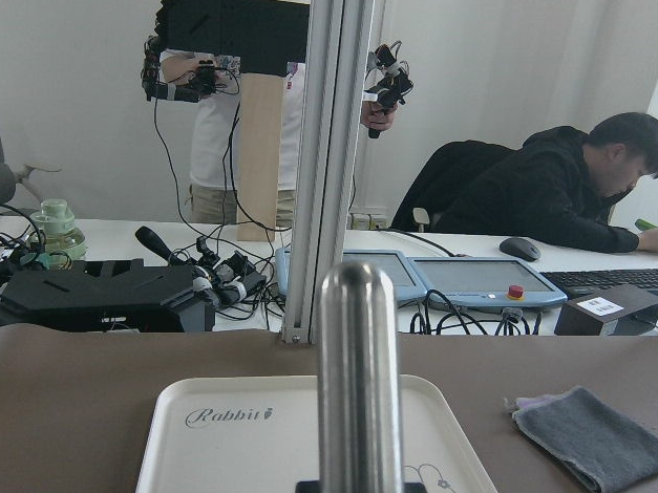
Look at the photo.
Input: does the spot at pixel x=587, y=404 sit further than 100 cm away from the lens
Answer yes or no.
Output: No
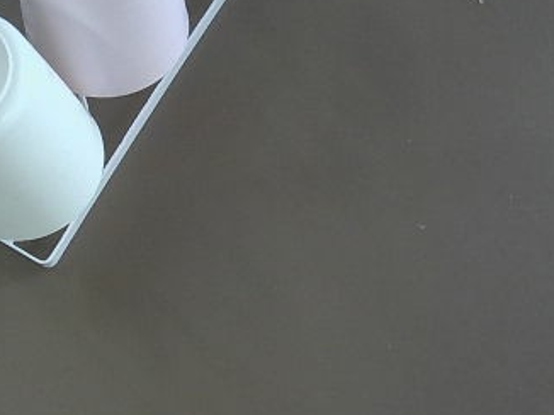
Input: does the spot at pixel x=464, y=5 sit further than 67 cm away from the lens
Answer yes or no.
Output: No
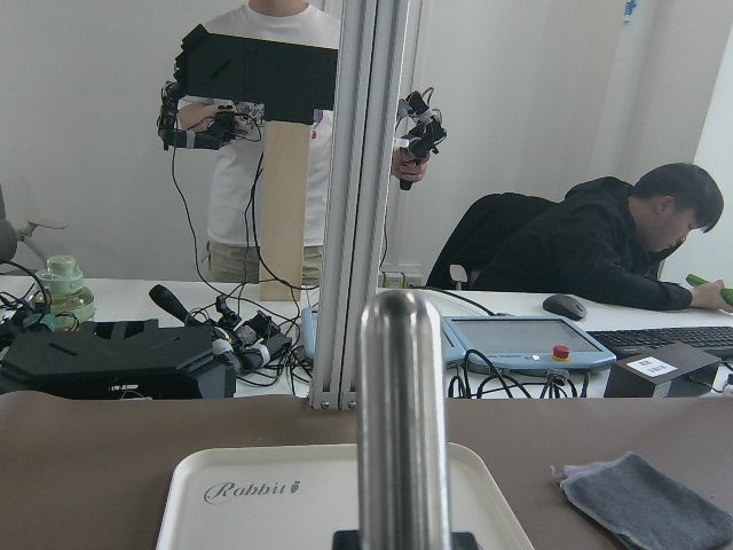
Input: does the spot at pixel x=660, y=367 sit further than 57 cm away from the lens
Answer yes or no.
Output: Yes
